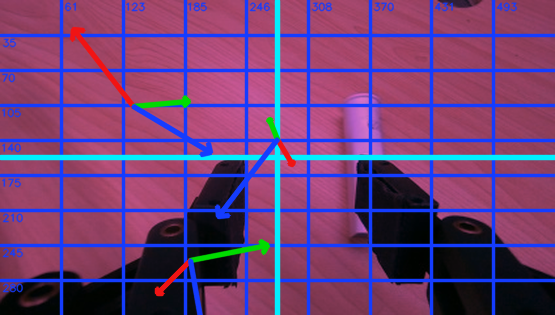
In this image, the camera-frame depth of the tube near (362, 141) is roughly 17.2 centimeters.
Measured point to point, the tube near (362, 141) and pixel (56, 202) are 19.8 centimeters apart.
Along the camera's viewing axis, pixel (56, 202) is 18.2 centimeters out.
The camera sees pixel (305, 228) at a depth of 17.2 centimeters.
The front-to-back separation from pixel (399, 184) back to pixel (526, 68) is 14.5 centimeters.
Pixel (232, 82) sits 22.1 centimeters from the camera.
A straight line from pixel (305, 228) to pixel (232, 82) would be 12.5 centimeters long.
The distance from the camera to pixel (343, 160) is 19.1 centimeters.
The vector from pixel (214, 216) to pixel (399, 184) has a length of 5.0 centimeters.
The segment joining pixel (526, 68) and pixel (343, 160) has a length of 17.1 centimeters.
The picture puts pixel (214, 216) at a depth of 7.1 centimeters.
